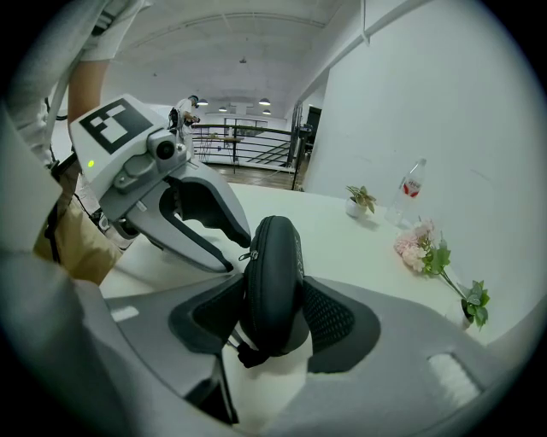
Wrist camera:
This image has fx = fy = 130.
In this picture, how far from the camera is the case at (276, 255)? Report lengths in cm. The case at (276, 255) appears at a camera distance of 11.1cm.
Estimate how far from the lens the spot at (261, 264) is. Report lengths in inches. Measured from the camera, the spot at (261, 264) is 4.2in away.
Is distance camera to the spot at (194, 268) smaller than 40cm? yes
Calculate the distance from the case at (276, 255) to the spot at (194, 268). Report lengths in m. The distance from the case at (276, 255) to the spot at (194, 268) is 0.127m.
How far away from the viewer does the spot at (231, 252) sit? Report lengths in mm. From the viewpoint of this photo, the spot at (231, 252) is 187mm away.
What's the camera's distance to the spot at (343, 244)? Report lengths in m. The spot at (343, 244) is at a depth of 0.234m.
